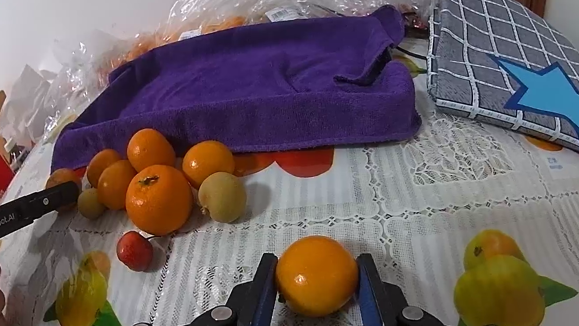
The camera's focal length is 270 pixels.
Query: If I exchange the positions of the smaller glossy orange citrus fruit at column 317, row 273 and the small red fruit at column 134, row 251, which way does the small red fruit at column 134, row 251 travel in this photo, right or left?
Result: right
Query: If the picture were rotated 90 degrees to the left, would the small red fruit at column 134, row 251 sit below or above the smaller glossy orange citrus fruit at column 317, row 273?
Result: below
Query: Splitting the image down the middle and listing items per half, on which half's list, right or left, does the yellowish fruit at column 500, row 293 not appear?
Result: left
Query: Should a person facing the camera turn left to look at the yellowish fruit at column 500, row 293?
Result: yes
